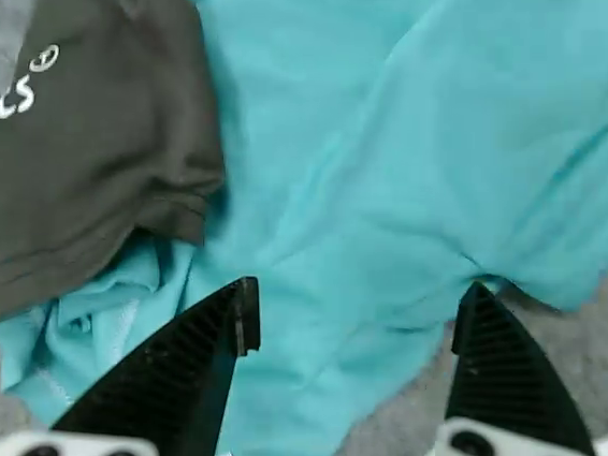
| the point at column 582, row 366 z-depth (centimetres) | 21.5 |
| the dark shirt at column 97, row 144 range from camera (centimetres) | 19.9 |
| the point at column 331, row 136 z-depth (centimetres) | 21.1 |
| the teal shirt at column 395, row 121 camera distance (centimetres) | 21.1 |
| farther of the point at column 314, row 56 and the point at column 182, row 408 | point at column 314, row 56 |
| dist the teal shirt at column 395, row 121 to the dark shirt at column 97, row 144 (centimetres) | 12.7 |
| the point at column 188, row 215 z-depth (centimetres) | 20.3 |
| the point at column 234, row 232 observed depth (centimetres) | 20.8 |
